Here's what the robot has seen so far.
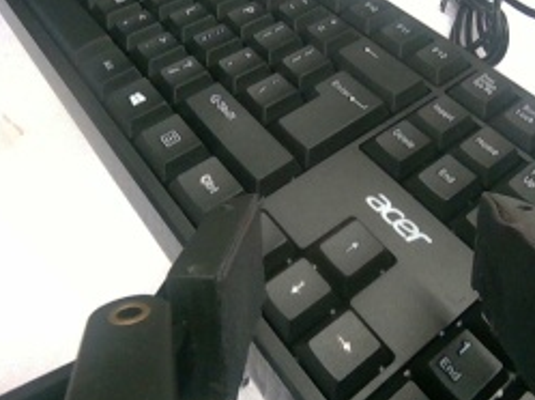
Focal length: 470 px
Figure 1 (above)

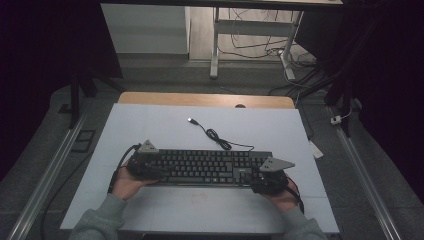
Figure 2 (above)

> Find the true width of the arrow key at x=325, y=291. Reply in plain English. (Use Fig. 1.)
It measures about 1.6 cm.
